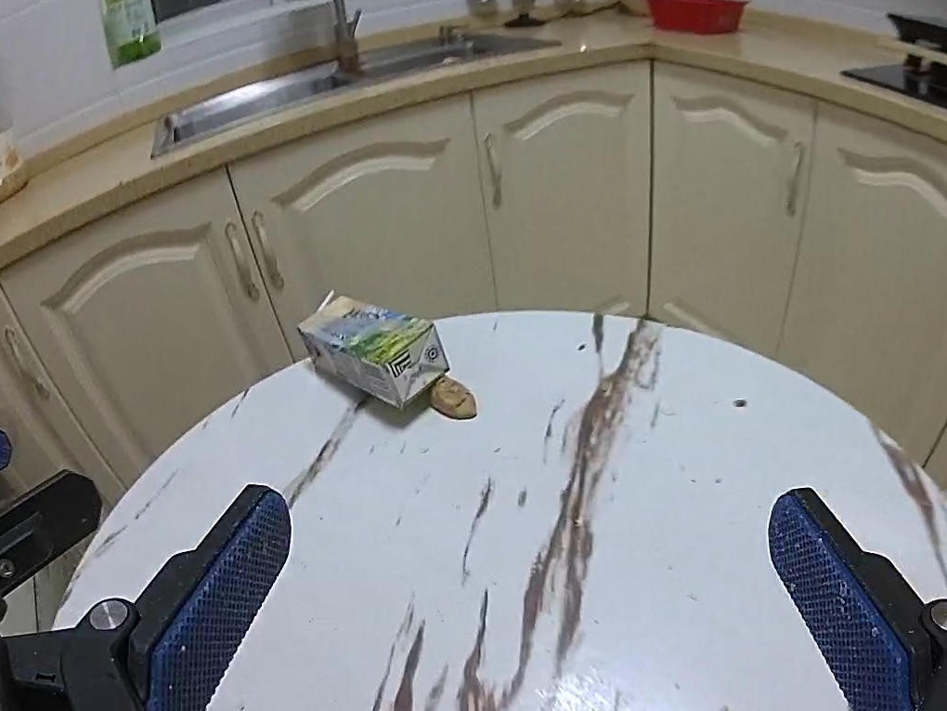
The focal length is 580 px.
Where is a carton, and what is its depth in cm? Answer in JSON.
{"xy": [376, 360], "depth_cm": 36.2}
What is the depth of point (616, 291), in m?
1.40
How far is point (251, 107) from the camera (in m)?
0.97
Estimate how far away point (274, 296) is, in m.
0.92
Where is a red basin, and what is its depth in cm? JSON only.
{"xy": [694, 11], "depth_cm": 117.5}
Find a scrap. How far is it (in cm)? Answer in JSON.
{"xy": [455, 399], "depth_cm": 38.5}
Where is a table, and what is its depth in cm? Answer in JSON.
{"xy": [671, 476], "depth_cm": 33.1}
